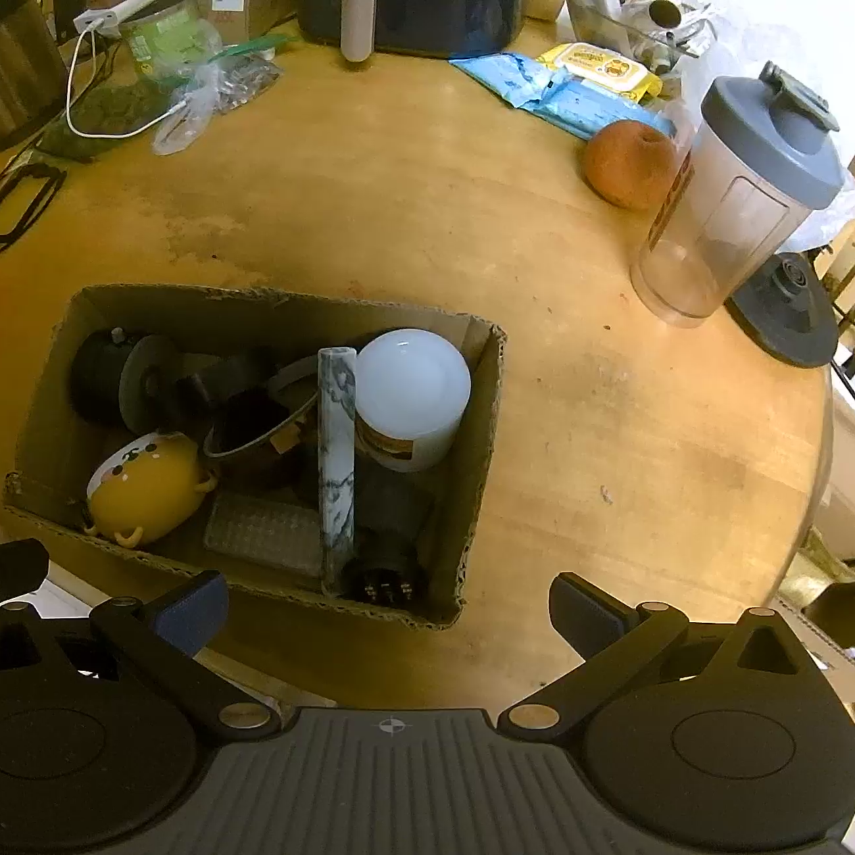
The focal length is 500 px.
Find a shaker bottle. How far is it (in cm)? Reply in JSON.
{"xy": [759, 164], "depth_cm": 16.0}
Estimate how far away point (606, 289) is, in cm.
31.7
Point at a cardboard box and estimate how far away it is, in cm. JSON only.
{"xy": [62, 449], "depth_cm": 23.6}
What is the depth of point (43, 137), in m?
0.362
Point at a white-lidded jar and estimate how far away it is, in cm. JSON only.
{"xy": [413, 378], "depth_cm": 22.0}
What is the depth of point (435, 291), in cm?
31.4
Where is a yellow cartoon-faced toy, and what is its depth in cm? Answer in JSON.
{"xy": [153, 482], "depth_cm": 22.1}
